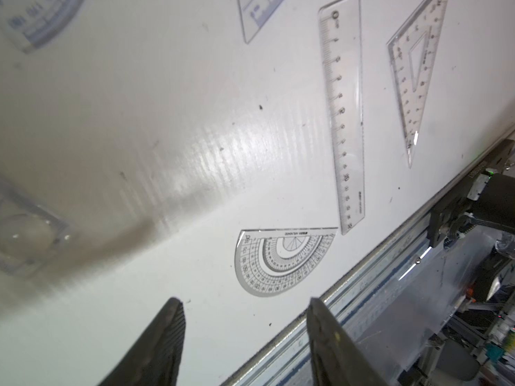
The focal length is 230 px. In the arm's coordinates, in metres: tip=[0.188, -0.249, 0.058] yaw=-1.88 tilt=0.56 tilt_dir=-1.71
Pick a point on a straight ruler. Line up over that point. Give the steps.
Straight ruler: pixel (340, 14)
Where the gripper would land: (204, 248)
Gap right in the picture ≈ 0.083 m
Gap up in the picture ≈ 0.112 m
Picture right, in the arm's axes = (cos(yaw), sin(yaw)) = (cos(-1.88), sin(-1.88)) = (-0.304, -0.953)
Picture up, in the arm's axes = (-sin(yaw), cos(yaw)) = (0.953, -0.304)
Move = gap right · picture right + gap up · picture up = 0.083 · (-0.304, -0.953) + 0.112 · (0.953, -0.304) = (0.082, -0.113) m
New position = tip + move = (0.188, -0.249) + (0.082, -0.113) = (0.270, -0.362) m
Length of the move = √(0.082² + (-0.113)²) = 0.140 m
Lined up before the move (within 0.02 m)? 0.140 ≥ 0.02, so no
